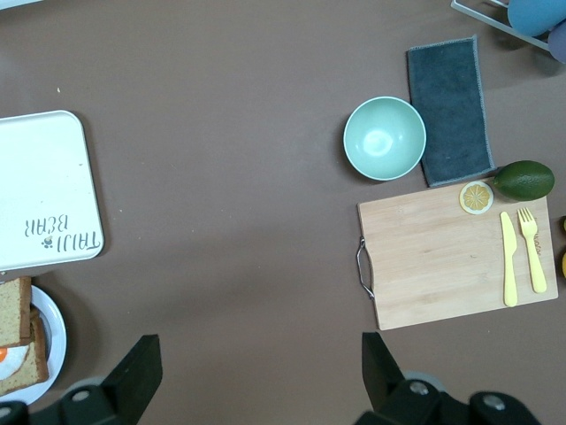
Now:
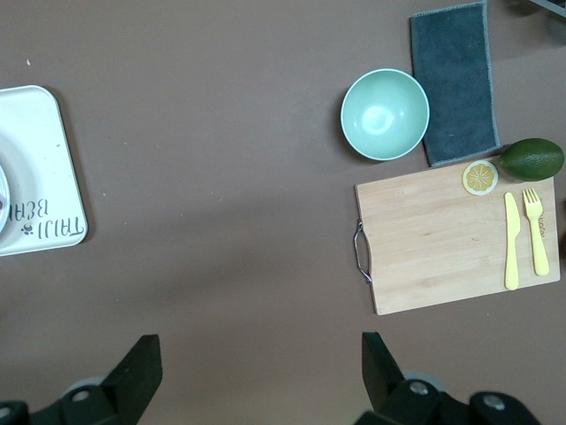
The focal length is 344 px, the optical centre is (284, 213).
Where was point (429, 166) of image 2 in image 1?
[427, 186]
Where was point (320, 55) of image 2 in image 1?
[324, 84]
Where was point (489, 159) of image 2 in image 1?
[484, 180]
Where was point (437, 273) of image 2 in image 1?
[437, 289]
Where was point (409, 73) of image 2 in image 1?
[407, 100]
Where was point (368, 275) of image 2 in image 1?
[370, 291]
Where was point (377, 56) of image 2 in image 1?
[377, 85]
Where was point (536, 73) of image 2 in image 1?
[525, 101]
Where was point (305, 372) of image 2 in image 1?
[309, 387]
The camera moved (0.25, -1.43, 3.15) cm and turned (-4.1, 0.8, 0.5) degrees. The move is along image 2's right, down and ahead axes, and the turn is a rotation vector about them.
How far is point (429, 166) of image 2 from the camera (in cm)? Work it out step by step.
Same point in image 1: (427, 186)
Lens distortion: small
Without the rotation = (427, 186) rotated by (4.1, -0.8, -0.5) degrees = (422, 160)
Parallax in x = 422 - 429 = -7 px, too small to triangulate
Estimated depth ≈ 57.4 cm
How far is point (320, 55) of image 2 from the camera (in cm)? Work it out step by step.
Same point in image 1: (324, 84)
Lens distortion: small
Without the rotation = (324, 84) rotated by (4.1, -0.8, -0.5) degrees = (319, 55)
Parallax in x = 319 - 320 = -1 px, too small to triangulate
Estimated depth ≈ 54.5 cm
